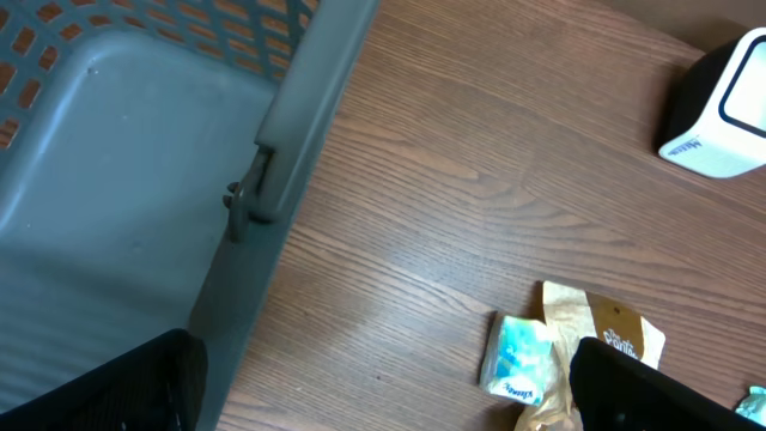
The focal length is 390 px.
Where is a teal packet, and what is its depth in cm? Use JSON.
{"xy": [517, 366], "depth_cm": 34.9}
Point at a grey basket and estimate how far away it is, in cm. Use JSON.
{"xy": [171, 95], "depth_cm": 35.0}
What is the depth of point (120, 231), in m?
0.330
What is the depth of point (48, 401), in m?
0.060
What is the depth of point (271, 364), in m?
0.357
